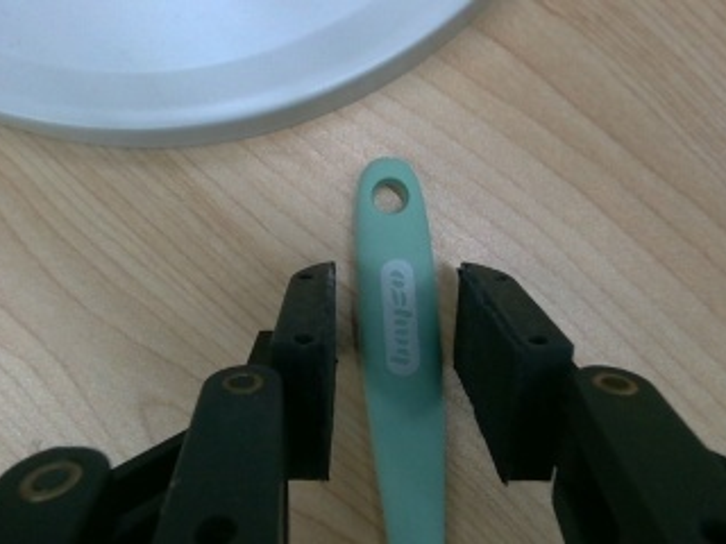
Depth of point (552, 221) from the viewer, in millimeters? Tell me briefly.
The z-distance from the camera to point (552, 221) is 114 mm.
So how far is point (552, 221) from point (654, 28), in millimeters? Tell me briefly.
Measured in 3D, the distance from point (552, 221) to point (654, 28) is 51 mm.
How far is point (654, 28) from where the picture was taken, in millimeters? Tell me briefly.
Point (654, 28) lies at roughly 115 mm from the camera.
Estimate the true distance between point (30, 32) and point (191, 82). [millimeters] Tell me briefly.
Measured in 3D, the distance from point (30, 32) to point (191, 82) is 35 mm.
